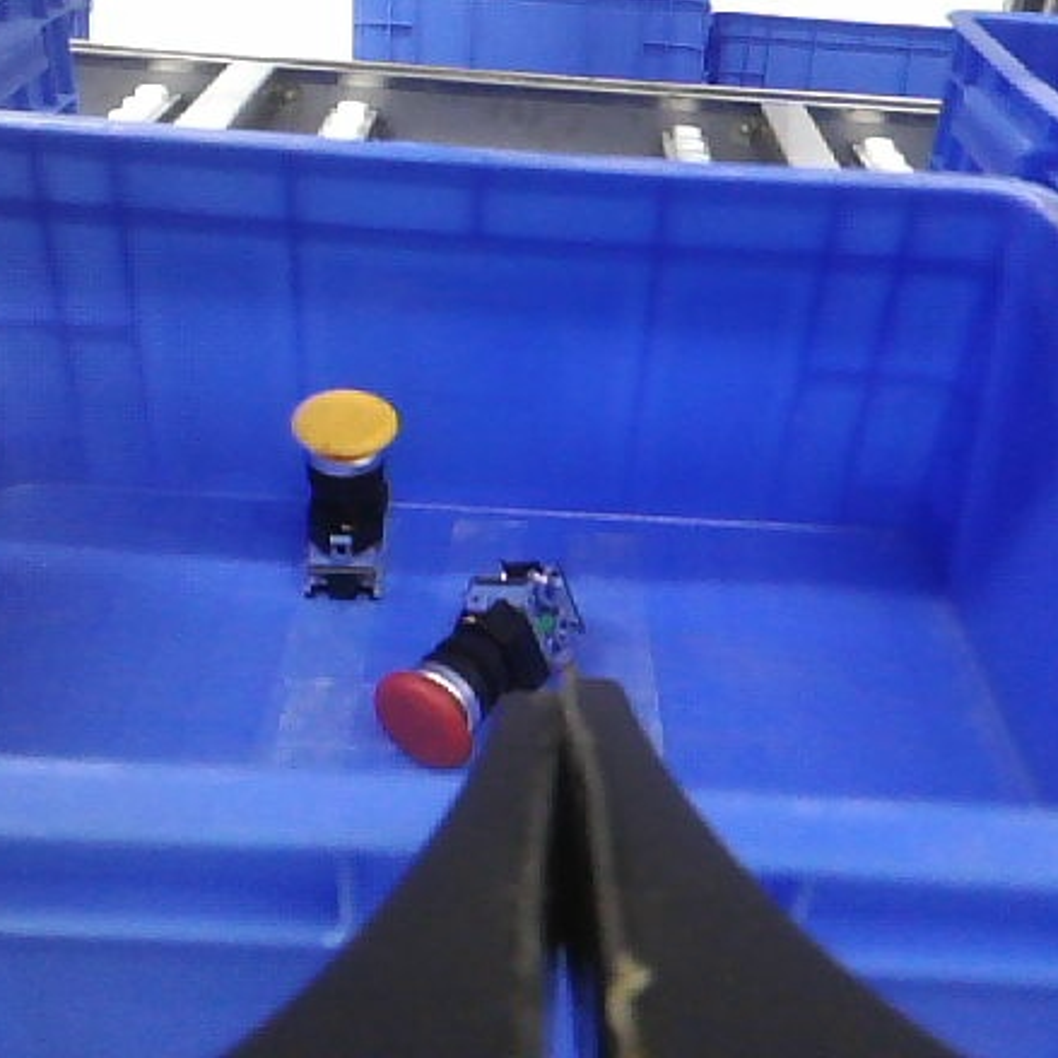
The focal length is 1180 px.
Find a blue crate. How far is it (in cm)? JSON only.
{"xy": [427, 8], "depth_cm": 113.9}
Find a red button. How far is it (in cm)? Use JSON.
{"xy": [420, 714], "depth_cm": 37.8}
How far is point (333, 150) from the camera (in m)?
0.415
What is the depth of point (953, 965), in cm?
17.8
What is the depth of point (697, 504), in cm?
48.8
